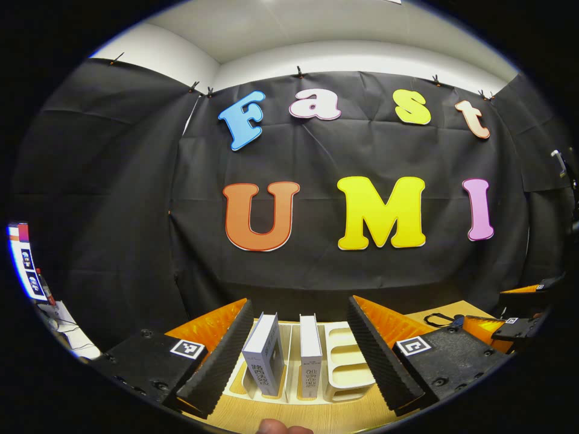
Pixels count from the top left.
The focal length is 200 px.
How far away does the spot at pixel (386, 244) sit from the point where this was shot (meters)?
Approx. 0.587 meters
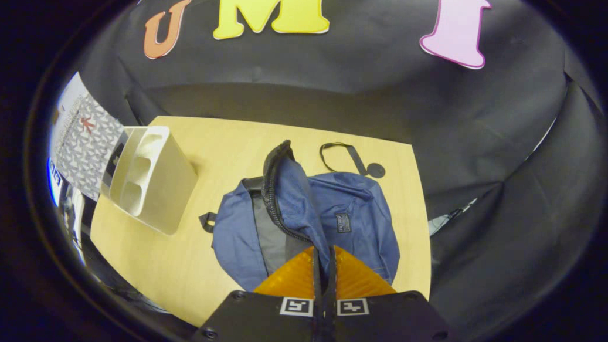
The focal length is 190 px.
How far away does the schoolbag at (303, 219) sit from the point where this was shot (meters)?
Approx. 0.152 meters
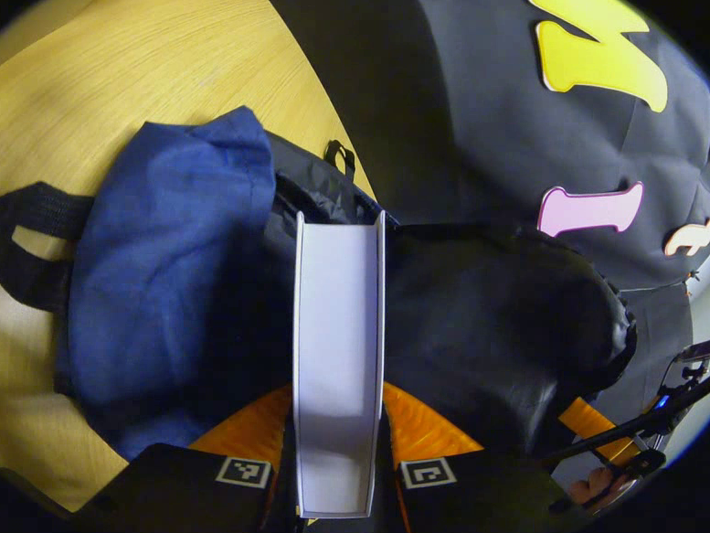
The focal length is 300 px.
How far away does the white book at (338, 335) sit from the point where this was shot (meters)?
Approx. 0.115 meters
